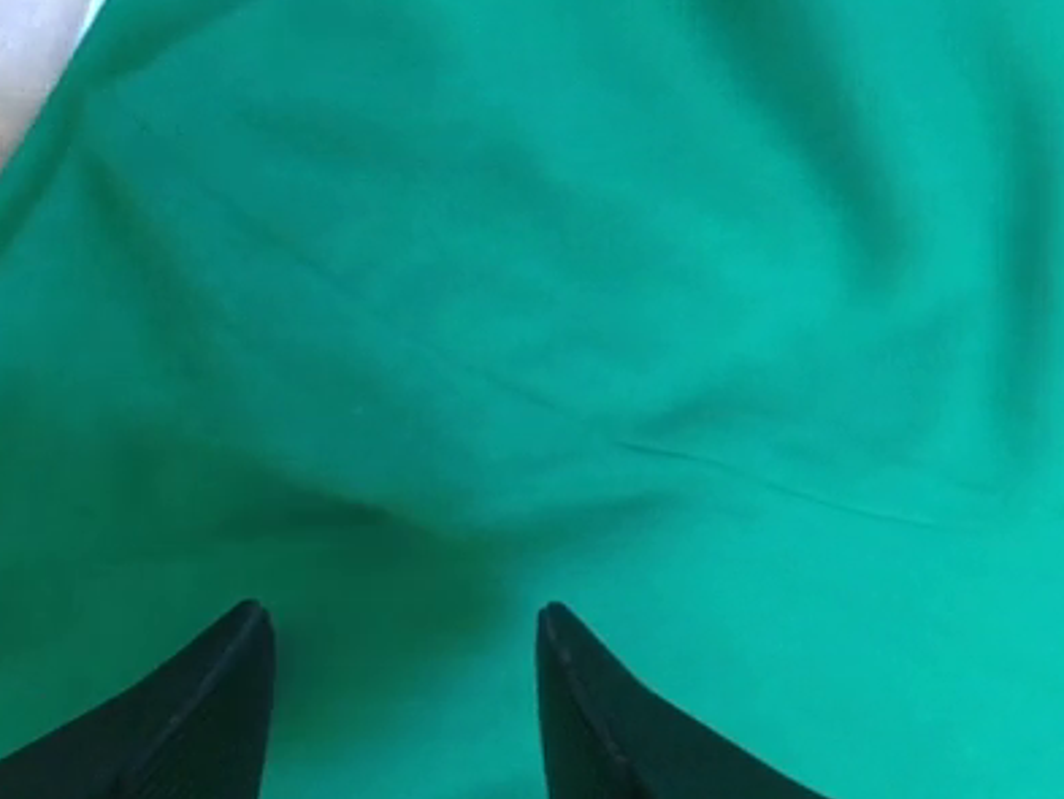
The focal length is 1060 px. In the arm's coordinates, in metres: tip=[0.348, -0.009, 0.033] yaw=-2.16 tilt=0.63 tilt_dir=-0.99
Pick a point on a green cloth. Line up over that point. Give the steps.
Green cloth: pixel (745, 245)
Where the gripper would land: (373, 585)
Gap right in the picture: about 0.060 m
Gap up in the picture: about 0.051 m
Picture right, in the arm's axes = (cos(yaw), sin(yaw)) = (cos(-2.16), sin(-2.16)) = (-0.556, -0.831)
Picture up, in the arm's axes = (-sin(yaw), cos(yaw)) = (0.831, -0.556)
Move = gap right * picture right + gap up * picture up = 0.060 * (-0.556, -0.831) + 0.051 * (0.831, -0.556) = (0.009, -0.078) m
New position = tip + move = (0.348, -0.009) + (0.009, -0.078) = (0.357, -0.087) m
Distance to move = sqrt(0.009^2 + (-0.078)^2) = 0.079 m
Lined up before the move (within 0.02 m)? 0.079 >= 0.02, so no
